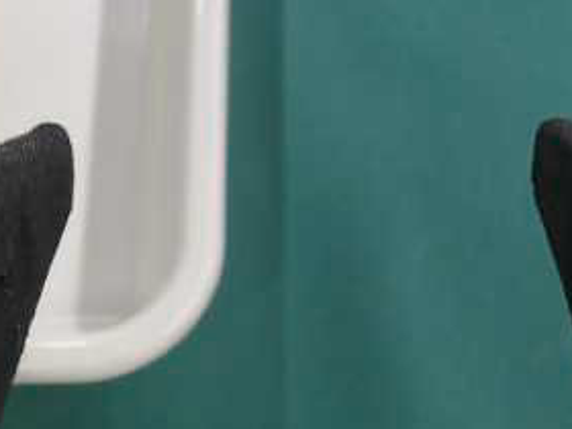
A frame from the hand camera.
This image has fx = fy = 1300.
What's the distance between the surface at (366, 297) and the surface at (105, 309) in metres? Format: JSON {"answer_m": 0.068}
Could you estimate how far the surface at (415, 248) is from the camera in metres? Format: JSON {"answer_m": 0.347}
From the viewpoint of this shot, is the surface at (372, 133) under 0.19 m away? Format: JSON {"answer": false}
Say the depth of the surface at (103, 109). In metres, please. Format: JSON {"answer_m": 0.366}
Camera distance of the surface at (401, 72) in metres? Format: JSON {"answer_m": 0.369}
Give me the range from the camera to the surface at (105, 309). In metres, please. Format: JSON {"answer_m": 0.341}
Give me the depth of the surface at (366, 297). In metres, please. Format: JSON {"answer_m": 0.342}
